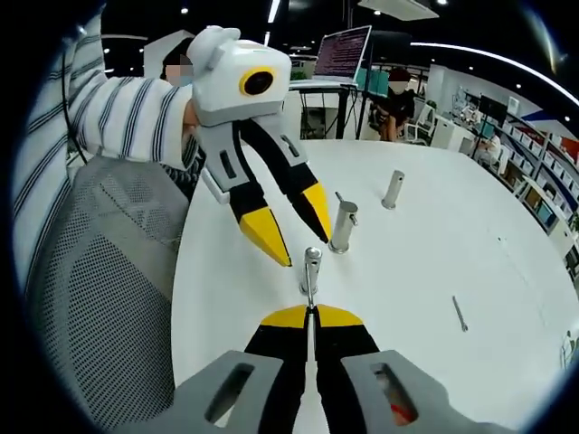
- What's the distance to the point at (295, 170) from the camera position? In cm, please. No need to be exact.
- 16 cm from the camera.
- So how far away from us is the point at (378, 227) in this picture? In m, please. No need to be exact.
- The camera is 0.27 m from the point at (378, 227).
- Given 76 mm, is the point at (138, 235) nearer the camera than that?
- no
